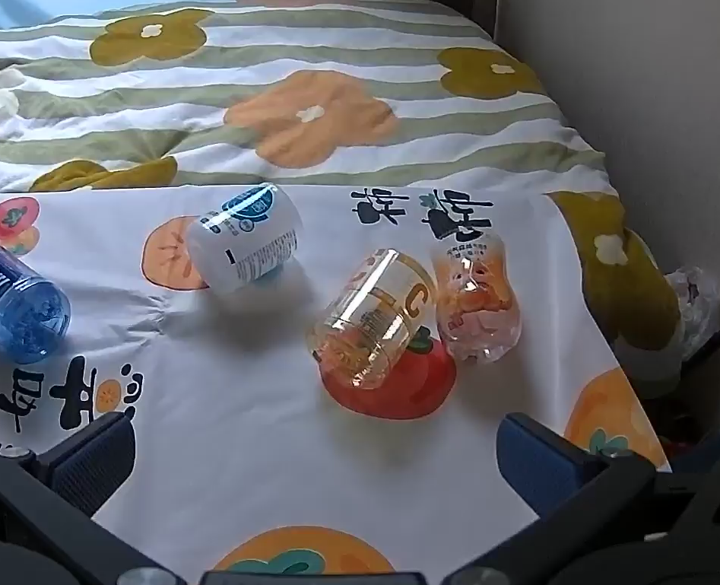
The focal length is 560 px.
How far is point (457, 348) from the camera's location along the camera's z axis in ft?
1.273

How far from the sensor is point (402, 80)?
3.374 feet

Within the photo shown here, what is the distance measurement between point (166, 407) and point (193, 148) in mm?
592

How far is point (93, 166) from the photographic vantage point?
824 mm

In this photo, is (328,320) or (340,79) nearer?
(328,320)

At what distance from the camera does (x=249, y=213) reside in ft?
1.340

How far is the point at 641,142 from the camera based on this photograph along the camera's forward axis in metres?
0.956

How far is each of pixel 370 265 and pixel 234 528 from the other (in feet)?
0.634

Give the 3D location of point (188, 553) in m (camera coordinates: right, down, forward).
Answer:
(-0.099, 0.155, 0.300)

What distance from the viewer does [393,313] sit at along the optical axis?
1.193 ft

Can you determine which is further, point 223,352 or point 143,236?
point 143,236

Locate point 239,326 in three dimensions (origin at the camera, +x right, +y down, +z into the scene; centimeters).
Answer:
(-8.8, 2.5, 41.3)

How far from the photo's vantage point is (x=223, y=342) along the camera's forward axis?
403mm

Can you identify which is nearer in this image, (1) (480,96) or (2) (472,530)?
(2) (472,530)

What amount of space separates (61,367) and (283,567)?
0.710 ft

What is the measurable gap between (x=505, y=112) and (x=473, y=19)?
2.181ft

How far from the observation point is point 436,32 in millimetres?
1202

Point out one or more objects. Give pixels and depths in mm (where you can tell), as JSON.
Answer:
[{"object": "blue cup", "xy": [11, 303], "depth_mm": 336}, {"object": "white cup", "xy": [245, 241], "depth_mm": 401}, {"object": "clear orange bottle", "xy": [478, 303]}, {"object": "amber cup", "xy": [375, 321], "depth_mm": 358}, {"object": "white fruit-print cloth", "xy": [243, 424], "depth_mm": 362}]
